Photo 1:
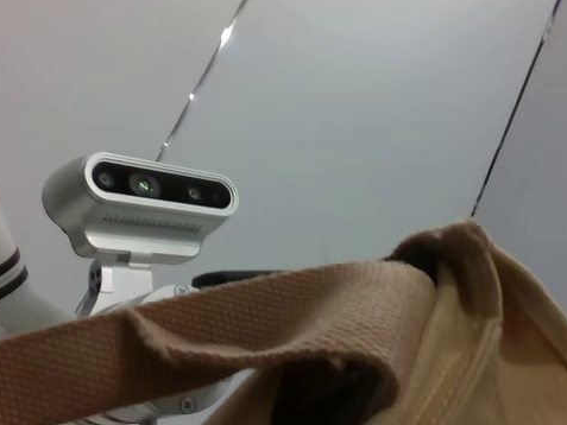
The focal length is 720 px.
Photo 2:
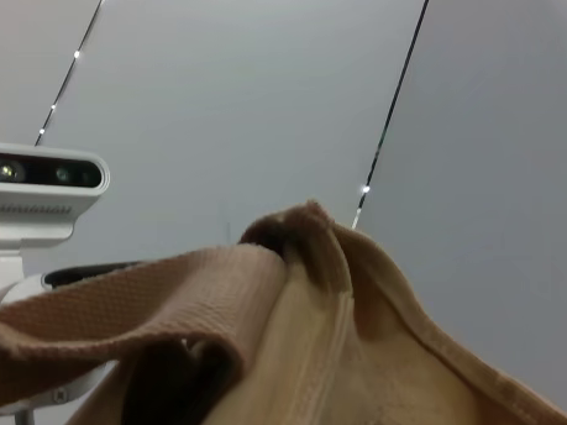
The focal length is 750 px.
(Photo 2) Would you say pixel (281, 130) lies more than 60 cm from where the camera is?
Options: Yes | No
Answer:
Yes
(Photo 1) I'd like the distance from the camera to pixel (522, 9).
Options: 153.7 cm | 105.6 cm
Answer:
105.6 cm
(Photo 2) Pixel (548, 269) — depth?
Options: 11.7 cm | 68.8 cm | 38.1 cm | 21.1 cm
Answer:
68.8 cm
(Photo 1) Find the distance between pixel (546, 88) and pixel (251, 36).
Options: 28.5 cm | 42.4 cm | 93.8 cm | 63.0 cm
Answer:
42.4 cm
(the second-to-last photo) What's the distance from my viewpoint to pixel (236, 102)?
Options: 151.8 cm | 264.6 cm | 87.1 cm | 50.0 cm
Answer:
87.1 cm
